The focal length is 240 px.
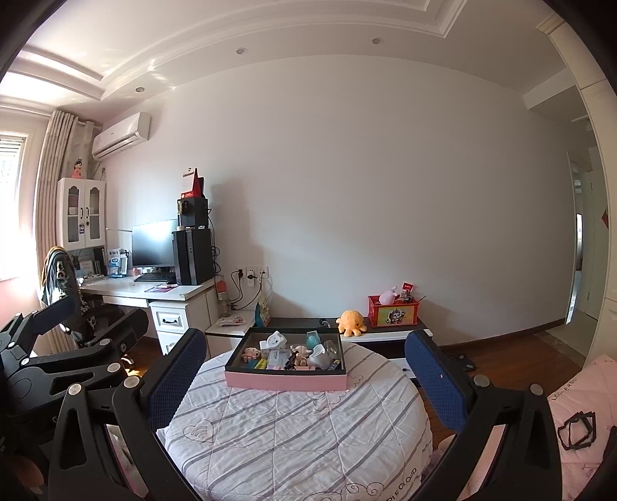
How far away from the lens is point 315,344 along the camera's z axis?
638 millimetres

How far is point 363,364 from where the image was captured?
1.884 feet

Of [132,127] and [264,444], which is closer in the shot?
[264,444]

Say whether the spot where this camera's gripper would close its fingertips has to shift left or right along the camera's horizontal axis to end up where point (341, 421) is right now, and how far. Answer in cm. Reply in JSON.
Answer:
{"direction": "right", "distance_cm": 6.9}

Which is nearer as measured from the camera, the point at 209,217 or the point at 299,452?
the point at 299,452

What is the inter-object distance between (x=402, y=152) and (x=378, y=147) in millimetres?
187

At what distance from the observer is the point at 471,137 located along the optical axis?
4.757 ft

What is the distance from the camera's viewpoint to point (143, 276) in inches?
66.17

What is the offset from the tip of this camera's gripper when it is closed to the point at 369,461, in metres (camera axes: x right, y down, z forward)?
(0.101, 0.276, 0.140)

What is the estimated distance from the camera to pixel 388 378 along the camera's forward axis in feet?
1.634

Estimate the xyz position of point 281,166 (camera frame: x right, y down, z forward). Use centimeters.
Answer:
(-16.8, -71.0, 162.9)

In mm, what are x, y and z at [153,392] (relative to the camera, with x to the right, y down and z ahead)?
(-56, 48, 65)

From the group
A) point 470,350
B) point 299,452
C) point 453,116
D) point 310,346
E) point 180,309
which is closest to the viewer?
point 299,452

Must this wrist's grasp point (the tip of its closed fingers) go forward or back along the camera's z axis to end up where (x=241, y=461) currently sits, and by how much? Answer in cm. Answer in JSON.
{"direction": "forward", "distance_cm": 14.5}

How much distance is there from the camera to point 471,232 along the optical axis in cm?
155.4

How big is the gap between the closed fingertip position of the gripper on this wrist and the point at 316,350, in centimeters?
50.0

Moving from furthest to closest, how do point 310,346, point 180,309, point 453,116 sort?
point 453,116
point 180,309
point 310,346

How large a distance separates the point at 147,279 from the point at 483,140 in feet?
10.176

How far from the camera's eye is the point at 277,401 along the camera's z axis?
448 mm

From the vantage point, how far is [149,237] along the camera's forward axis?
63.71 inches

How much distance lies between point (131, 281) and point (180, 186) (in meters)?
0.900

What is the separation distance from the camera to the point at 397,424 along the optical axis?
0.345 metres

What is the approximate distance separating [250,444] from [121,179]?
2.545 metres

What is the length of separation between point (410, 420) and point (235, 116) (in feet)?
6.885

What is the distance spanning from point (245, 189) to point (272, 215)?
289 mm

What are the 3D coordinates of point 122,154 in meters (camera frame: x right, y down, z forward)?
(-1.885, -1.137, 1.725)

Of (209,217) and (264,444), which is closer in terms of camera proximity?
(264,444)
